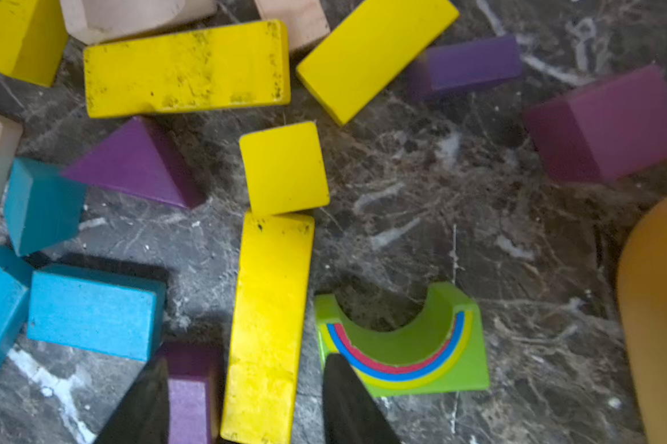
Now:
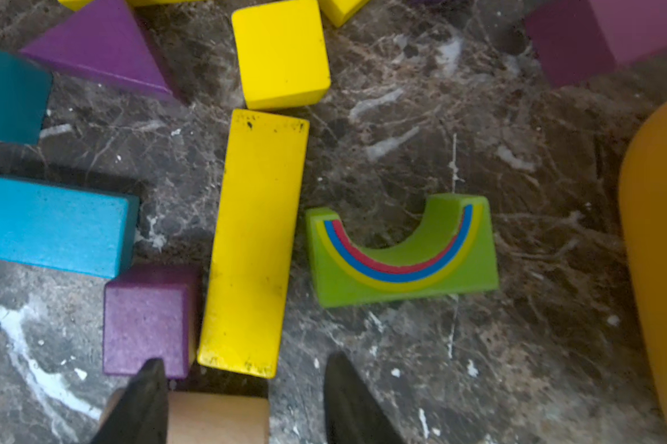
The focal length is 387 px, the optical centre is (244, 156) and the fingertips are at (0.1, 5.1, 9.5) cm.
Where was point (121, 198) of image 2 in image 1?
[149, 291]
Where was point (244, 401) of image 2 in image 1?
out of view
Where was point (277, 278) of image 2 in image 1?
[288, 364]
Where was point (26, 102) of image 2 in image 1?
[67, 206]
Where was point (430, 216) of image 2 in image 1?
[430, 308]
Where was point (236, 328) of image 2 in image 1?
[253, 408]
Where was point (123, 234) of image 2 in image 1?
[152, 322]
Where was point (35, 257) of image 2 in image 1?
[79, 341]
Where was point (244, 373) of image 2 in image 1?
out of view
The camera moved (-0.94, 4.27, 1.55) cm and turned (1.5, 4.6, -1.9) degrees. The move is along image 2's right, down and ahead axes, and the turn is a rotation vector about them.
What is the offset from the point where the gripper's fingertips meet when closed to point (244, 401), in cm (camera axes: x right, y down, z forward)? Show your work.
Match in image 1: out of view, so can't triangulate
Depth by eye: about 14.3 cm
Right of the camera: about 0.0 cm
Down from the camera: about 8.5 cm
Offset = (right, down, depth) - fingertips = (0.0, 8.5, 14.3) - (0.1, 5.1, 9.5) = (-0.1, 3.4, 4.8) cm
Between the fingers? no
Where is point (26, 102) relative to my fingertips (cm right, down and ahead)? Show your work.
Match in image 1: (67, 206)
Lens distortion: small
Without the rotation = (67, 206) rotated by (-1.5, -4.6, 1.9) degrees = (25, 212)
Shift in y = 212 - 102 = 110 px
Pixels from centre = 212 - 156 = 56 px
Depth = (focal length * move down - pixels from centre * move ahead) / shift = (387 * 4.27 - 56 * 1.55) / 110 = (1652.49 - 86.8) / 110 = 1565.69 / 110 = 14.2 cm
Right of the camera = (x - centre x) * depth / focal length = (26 - 244) * 14.2 / 387 = -8.0 cm
Down from the camera = (y - centre y) * depth / focal length = (102 - 156) * 14.2 / 387 = -2.0 cm
Offset = (right, down, depth) - fingertips = (-8.0, -2.0, 14.2) - (0.1, 5.1, 9.5) = (-8.1, -7.1, 4.7) cm
Between the fingers? no
